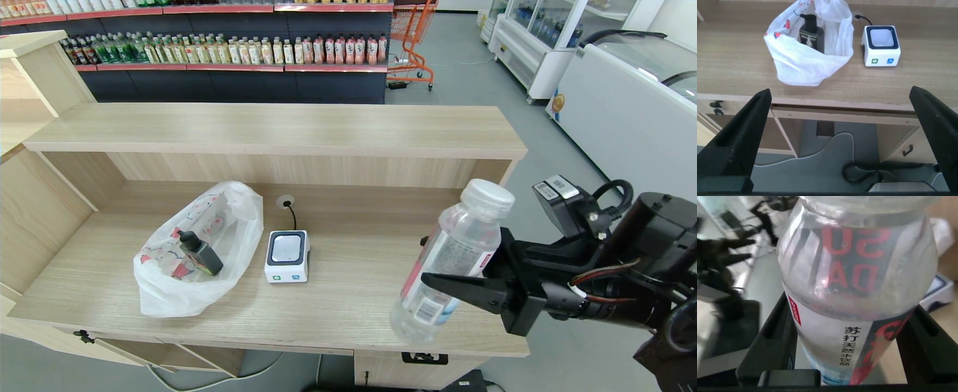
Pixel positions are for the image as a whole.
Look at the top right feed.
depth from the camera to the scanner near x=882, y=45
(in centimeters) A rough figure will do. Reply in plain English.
The scanner near x=882, y=45 has a depth from the camera of 52 cm.
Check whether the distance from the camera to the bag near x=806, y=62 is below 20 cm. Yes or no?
no
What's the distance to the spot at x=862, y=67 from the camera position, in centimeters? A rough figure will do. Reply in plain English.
The camera sees the spot at x=862, y=67 at a depth of 55 cm.
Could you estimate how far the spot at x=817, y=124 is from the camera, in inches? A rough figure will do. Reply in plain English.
The distance between the lens and the spot at x=817, y=124 is 49 in.
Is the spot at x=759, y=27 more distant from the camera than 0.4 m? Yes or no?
yes
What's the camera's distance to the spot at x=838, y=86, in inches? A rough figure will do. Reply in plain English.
The z-distance from the camera to the spot at x=838, y=86 is 20 in.
